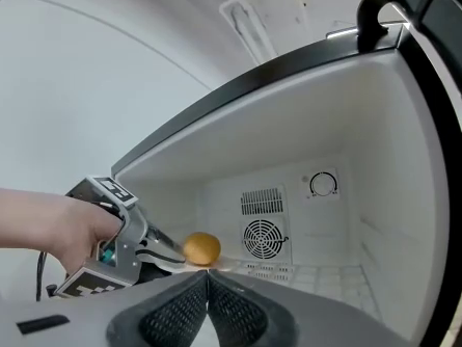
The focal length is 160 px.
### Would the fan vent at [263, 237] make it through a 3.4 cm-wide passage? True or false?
False

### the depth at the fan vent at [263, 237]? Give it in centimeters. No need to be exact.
About 28 cm

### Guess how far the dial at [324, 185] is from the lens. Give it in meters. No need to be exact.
About 0.22 m

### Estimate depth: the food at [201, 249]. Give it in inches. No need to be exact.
About 10 in

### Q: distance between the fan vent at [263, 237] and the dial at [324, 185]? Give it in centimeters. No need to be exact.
About 14 cm

